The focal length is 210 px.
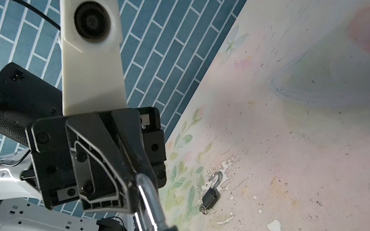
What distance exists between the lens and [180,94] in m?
0.753

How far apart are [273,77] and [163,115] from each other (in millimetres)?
421

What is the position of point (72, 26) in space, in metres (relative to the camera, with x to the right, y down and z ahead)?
(-0.062, -0.044, 0.119)

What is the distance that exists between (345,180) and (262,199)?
10.9 centimetres

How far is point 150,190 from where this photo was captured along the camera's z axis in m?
0.081

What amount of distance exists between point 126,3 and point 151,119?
566 mm

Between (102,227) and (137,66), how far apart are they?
455mm

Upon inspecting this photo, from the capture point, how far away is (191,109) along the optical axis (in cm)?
66.5

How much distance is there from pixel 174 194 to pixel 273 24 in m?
0.436

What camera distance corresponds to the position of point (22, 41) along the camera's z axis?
0.579 metres

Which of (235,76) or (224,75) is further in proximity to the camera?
(224,75)

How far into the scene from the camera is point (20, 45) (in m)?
0.580

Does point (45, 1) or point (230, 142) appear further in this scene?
point (45, 1)

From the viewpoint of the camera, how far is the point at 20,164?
244 mm

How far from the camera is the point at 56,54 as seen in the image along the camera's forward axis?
610mm

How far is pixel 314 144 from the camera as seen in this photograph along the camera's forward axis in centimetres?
28.9

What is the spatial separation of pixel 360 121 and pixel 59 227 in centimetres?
52.2

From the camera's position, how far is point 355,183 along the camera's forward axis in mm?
231

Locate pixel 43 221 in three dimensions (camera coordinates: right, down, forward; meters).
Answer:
(-0.283, 0.197, 0.377)

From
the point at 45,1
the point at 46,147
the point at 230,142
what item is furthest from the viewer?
the point at 45,1

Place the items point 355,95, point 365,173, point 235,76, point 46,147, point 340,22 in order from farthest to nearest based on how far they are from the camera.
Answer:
point 235,76 > point 340,22 > point 355,95 > point 365,173 > point 46,147

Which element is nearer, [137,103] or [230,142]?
[230,142]

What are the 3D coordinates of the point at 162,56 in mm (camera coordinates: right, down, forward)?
(-74, -170, 700)
